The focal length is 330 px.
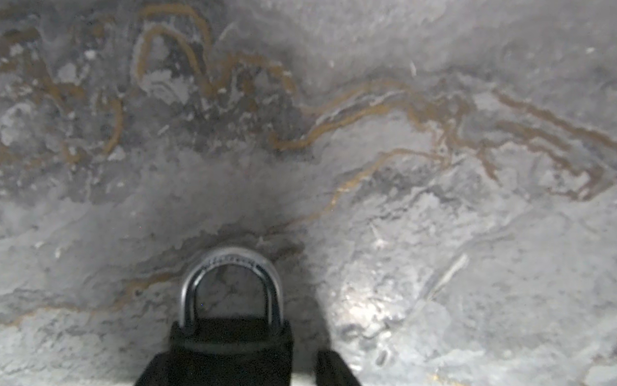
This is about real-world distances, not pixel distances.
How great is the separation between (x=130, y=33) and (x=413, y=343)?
0.106m

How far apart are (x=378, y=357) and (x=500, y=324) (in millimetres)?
35

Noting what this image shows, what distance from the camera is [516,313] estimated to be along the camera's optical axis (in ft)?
0.341

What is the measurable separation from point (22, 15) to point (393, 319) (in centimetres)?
11.7

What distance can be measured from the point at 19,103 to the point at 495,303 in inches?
5.21

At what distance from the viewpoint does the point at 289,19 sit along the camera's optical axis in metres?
0.074

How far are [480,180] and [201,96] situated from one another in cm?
7.2

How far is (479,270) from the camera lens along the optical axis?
0.098 meters

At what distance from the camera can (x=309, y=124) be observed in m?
0.081

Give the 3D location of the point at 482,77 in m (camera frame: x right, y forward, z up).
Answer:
(0.039, 0.085, 0.025)

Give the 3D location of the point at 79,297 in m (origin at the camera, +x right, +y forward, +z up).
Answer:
(-0.063, 0.082, -0.027)

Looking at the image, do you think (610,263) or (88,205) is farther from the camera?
(610,263)

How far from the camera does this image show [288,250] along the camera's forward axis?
8.8 centimetres

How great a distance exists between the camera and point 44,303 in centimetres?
8.0

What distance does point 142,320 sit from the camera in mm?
86

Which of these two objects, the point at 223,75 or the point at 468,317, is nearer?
the point at 223,75

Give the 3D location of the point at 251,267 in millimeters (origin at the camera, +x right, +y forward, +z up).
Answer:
(-16, 87, -19)

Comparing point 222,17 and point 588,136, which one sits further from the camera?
point 588,136

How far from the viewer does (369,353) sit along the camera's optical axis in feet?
0.329

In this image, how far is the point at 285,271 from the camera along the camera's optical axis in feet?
0.293

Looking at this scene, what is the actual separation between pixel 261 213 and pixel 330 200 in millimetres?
18
